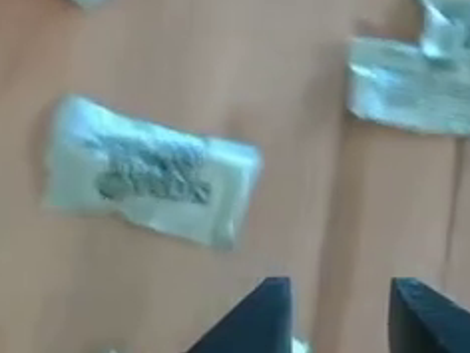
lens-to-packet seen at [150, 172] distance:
0.193 m
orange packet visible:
no
